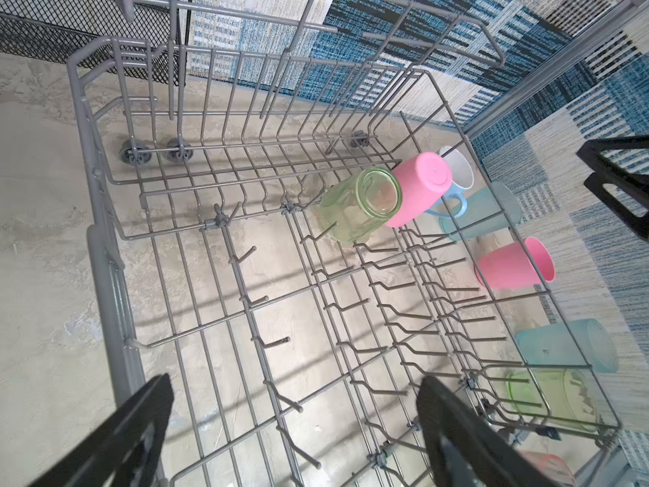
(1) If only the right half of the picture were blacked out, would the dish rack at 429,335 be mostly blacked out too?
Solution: yes
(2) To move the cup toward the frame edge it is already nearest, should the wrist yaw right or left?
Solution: left
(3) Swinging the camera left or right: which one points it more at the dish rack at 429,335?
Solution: right
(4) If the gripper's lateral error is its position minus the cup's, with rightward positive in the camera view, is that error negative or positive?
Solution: negative
